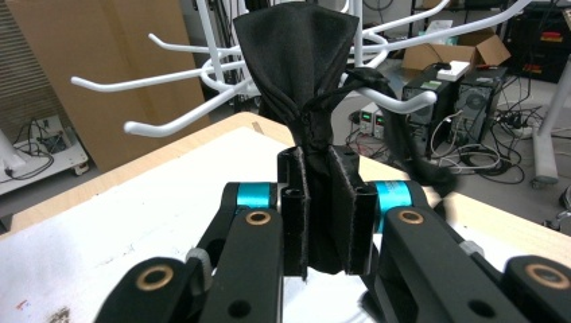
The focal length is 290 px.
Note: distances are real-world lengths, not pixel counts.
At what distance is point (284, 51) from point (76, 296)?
0.323m

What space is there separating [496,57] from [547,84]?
15.64 inches

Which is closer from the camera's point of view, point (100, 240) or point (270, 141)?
point (100, 240)

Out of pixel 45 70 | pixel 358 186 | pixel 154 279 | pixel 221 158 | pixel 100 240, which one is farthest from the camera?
pixel 45 70

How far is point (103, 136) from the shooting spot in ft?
5.623

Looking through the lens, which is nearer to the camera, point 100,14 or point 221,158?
point 221,158

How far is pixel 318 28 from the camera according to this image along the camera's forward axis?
10.4 cm

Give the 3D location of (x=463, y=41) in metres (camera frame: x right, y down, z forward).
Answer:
(1.362, -0.915, 2.212)

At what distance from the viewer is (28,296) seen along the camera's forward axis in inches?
11.43

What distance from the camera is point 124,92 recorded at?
169.1 cm

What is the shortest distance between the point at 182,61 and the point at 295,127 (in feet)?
6.472

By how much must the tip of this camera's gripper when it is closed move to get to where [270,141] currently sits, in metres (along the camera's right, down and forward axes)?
(-0.034, -0.039, 0.385)

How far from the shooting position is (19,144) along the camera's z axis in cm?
193.2

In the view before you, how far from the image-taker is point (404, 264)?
0.060 meters

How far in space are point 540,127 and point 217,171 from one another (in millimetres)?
1681

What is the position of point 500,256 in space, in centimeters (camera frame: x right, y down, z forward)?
(20.0, 8.9, 27.0)

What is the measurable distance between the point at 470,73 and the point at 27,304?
71.55 inches

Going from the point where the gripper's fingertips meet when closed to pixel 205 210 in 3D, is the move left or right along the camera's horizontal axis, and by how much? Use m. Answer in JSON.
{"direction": "left", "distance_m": 0.110}

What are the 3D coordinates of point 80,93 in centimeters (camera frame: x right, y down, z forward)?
(-109.7, -36.2, 155.5)

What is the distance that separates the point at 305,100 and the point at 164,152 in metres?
0.492

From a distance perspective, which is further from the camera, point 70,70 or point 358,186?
point 70,70

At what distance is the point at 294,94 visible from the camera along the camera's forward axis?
102 mm

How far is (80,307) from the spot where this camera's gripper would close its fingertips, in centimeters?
29.0

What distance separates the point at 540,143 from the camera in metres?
1.392

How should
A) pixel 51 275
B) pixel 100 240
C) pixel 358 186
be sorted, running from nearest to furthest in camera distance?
pixel 358 186, pixel 51 275, pixel 100 240

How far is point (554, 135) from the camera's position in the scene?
1535 mm

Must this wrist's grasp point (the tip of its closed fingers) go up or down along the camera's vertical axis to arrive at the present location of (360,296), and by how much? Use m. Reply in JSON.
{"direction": "down", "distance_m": 0.110}
